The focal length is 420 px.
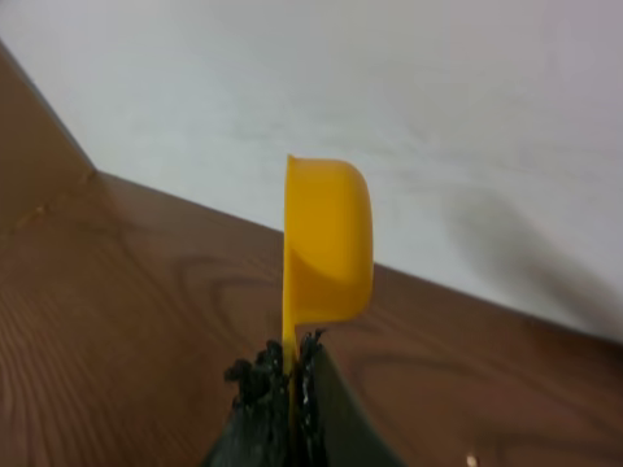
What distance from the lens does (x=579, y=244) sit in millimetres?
270

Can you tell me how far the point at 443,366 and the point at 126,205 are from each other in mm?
602

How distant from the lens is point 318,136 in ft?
1.173

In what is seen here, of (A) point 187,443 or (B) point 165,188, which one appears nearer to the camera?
(A) point 187,443

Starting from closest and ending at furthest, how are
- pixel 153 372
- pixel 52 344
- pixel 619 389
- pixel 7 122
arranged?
1. pixel 619 389
2. pixel 153 372
3. pixel 52 344
4. pixel 7 122

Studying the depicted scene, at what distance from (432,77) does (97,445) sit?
410mm

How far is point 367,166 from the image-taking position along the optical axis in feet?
1.129

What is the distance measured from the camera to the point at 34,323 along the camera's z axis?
54.9 cm

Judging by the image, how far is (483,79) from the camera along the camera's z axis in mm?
238

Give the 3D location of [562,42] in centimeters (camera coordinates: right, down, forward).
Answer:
(11.6, -8.9, 20.3)

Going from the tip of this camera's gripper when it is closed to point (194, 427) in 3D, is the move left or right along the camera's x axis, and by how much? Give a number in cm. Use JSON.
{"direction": "left", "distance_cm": 9.4}

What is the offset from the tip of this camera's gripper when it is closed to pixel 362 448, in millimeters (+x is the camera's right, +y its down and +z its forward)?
(14, -4, -36)

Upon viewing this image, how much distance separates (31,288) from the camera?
62.0 cm

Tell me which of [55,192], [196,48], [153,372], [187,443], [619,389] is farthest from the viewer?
[55,192]

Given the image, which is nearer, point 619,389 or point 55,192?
point 619,389

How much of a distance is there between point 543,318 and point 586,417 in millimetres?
76

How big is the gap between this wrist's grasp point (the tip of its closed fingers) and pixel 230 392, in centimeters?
30.3

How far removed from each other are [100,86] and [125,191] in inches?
9.31

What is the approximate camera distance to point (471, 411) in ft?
0.981

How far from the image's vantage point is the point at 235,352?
15.85 inches

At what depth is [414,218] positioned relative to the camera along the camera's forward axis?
0.350 m

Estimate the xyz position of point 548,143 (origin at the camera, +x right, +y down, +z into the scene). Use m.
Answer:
(0.129, -0.050, 0.240)

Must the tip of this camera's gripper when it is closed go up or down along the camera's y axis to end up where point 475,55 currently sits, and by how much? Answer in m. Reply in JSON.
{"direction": "up", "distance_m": 0.130}

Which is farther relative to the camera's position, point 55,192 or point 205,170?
point 55,192

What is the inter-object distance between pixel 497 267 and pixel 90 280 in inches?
20.62

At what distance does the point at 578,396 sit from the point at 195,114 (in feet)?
1.401

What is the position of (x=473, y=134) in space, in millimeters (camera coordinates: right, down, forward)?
(98, -61, 265)
